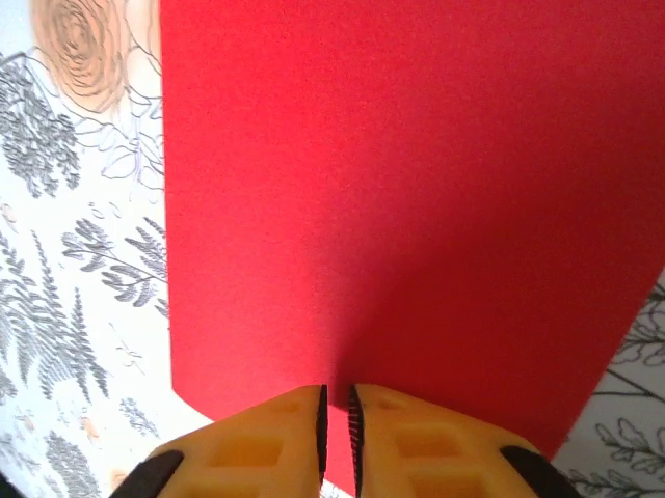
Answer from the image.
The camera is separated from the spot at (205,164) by 94 millimetres.
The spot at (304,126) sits 77 millimetres from the camera.
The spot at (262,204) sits 89 millimetres from the camera.
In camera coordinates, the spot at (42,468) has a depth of 245 millimetres.
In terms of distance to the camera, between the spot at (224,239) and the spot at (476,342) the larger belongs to the spot at (224,239).
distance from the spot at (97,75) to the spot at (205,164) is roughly 42 millimetres
